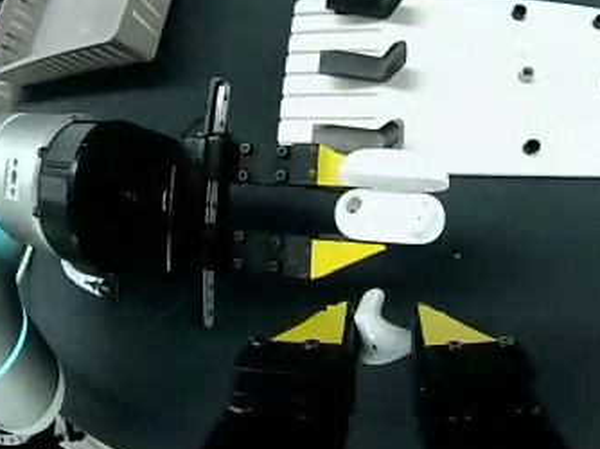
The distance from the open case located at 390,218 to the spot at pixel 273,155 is 3 inches.
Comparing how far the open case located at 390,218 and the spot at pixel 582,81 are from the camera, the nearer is the open case located at 390,218.
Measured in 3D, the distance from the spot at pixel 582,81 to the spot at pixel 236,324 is 14 inches.
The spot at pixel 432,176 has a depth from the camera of 6 inches.
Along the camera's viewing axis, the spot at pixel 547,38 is 9 inches out.
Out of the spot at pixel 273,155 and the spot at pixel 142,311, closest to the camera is the spot at pixel 273,155.
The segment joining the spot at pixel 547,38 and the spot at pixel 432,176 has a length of 8 inches.
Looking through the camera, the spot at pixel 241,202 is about 13 inches away.
